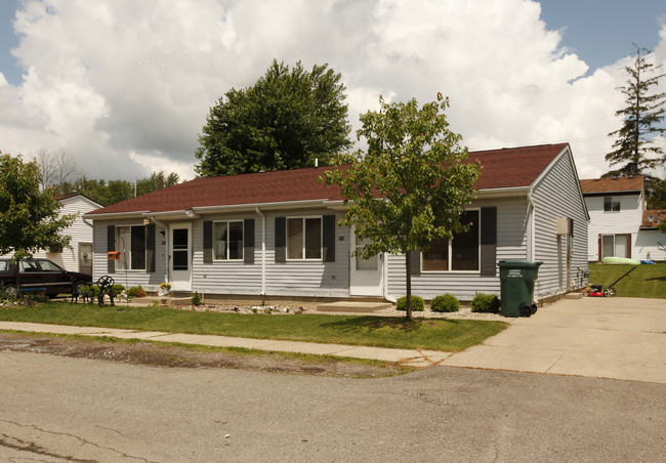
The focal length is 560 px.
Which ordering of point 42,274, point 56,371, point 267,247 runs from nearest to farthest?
point 56,371 < point 267,247 < point 42,274

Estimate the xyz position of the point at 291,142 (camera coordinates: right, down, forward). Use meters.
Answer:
(-2.51, -5.37, 34.16)

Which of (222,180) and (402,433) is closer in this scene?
(402,433)

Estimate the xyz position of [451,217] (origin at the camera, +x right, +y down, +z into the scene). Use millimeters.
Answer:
(2359, -276, 11234)

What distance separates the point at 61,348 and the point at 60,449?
6368 mm

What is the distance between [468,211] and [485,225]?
1.99 feet

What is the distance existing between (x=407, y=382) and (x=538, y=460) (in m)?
2.87

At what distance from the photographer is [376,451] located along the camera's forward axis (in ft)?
15.4

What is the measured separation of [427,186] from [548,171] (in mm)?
6956

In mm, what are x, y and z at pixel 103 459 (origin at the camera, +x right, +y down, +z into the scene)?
(-1849, 1841, 4551)

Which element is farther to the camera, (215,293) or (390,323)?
(215,293)

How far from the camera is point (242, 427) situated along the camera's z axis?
213 inches

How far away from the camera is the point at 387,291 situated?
1592cm

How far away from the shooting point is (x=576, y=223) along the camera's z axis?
70.4 feet

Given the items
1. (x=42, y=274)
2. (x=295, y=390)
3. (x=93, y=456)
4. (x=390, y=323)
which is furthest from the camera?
(x=42, y=274)

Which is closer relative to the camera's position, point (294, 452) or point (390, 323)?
point (294, 452)

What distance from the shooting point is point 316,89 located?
41.5 meters

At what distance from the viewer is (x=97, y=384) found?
7.45 meters

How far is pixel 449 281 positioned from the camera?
15.2 metres

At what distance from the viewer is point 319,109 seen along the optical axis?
4062 cm

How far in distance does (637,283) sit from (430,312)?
43.6ft

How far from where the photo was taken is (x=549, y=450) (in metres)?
4.65

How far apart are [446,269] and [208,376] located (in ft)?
29.2
